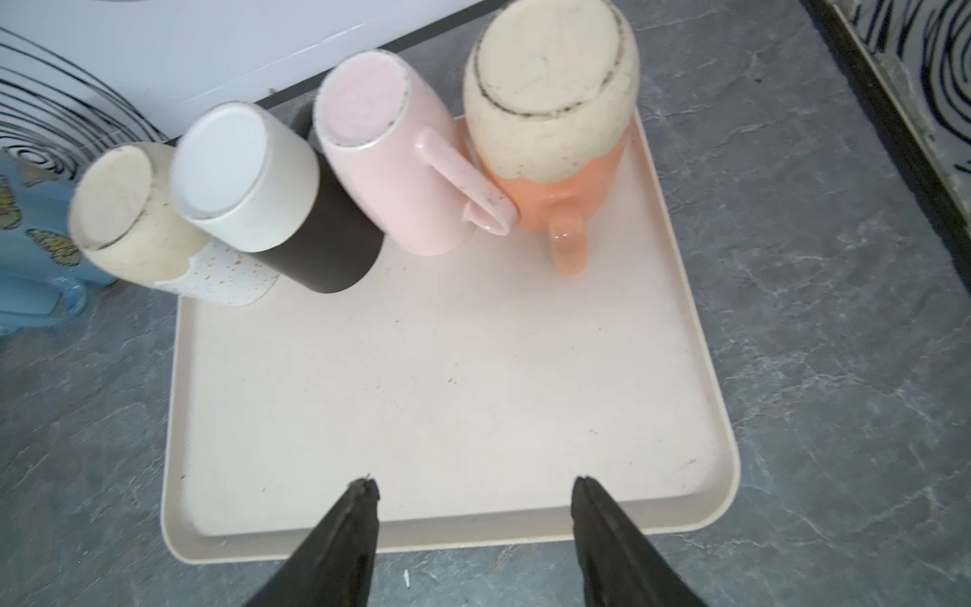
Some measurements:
Moving a pointer leftward across the image, is the orange mug at x=557, y=157 reached after the pink mug at x=388, y=174?
no

If the image were mirrored left-to-right, which side would the pink mug at x=388, y=174 be on relative to the orange mug at x=557, y=157, right or left?
right

